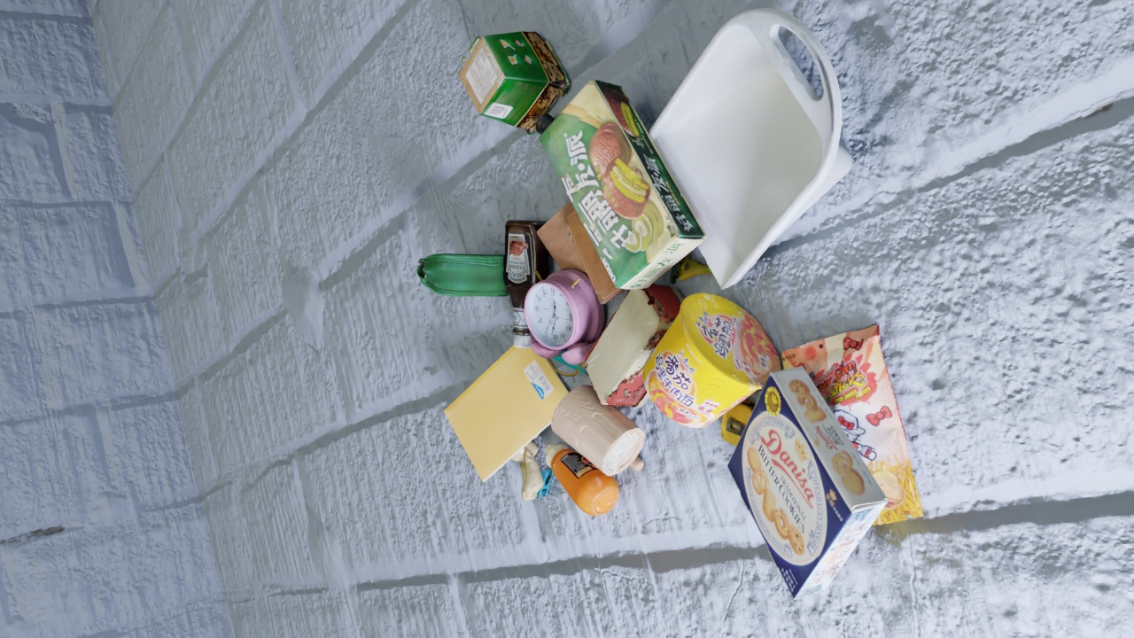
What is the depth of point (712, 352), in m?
0.91
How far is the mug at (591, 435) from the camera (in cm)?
112.8
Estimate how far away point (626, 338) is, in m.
1.03
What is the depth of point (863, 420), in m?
0.85
